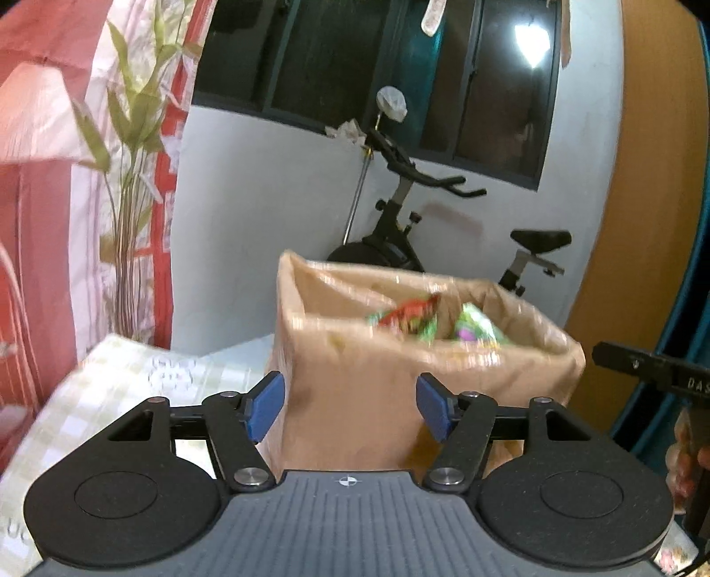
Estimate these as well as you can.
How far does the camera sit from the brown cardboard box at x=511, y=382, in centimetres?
About 24.6 cm.
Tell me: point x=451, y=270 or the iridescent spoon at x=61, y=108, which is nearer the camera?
Can't see any iridescent spoon.
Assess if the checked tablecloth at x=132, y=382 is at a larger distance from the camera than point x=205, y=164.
No.
